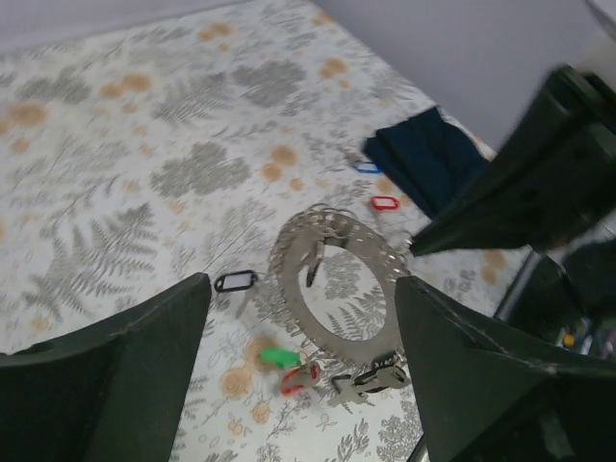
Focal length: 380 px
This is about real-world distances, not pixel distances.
| the spot at pixel <153, 251>–the spot at pixel <522, 121> distance | 36.6cm |
| farther object (the spot at pixel <153, 251> | the spot at pixel <522, 121>) | the spot at pixel <153, 251> |
| the spot at pixel <232, 16> camera range | 69.5cm |
| the spot at pixel <494, 255> distance to camera | 57.3cm |
| the spot at pixel <552, 192> z distance from camera | 19.2cm |
| depth at the spot at pixel <335, 67> | 70.6cm |
| 3D dist the spot at pixel <335, 67> to the spot at pixel <537, 241> | 57.5cm |
| depth at the spot at pixel <537, 241> | 24.0cm |
